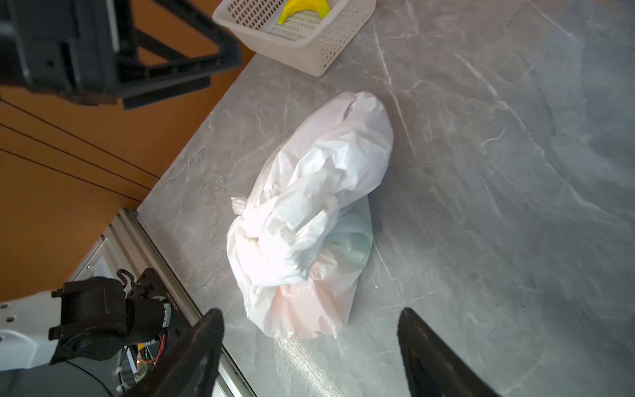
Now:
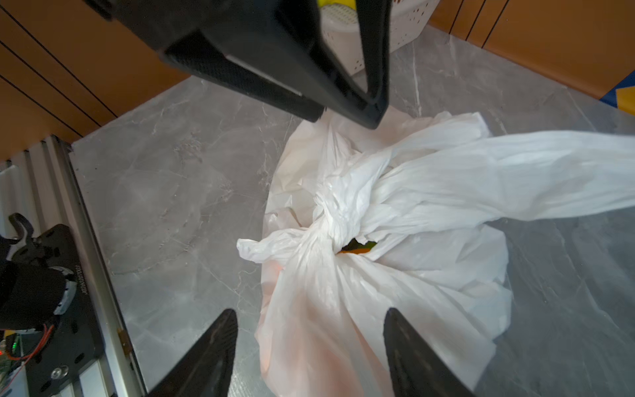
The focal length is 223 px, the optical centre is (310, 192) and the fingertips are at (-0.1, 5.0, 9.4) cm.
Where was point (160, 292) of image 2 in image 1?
[224, 295]
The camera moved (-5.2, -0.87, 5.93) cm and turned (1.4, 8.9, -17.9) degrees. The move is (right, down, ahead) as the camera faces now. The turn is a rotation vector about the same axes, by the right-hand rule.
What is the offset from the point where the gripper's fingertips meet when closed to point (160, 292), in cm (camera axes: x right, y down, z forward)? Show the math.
In image 1: (224, 295)
Lens distortion: small, but non-square pixels can throw off triangulation
Depth ~ 27.5 cm
Right of the camera ~ -18.5 cm
Down from the camera ~ 11.6 cm
Offset = (right, down, depth) - fingertips = (-18.5, 11.6, 27.5) - (-0.1, 5.0, 9.4) = (-18.4, 6.6, 18.1) cm
If I closed now, would that point be between the fingertips? no
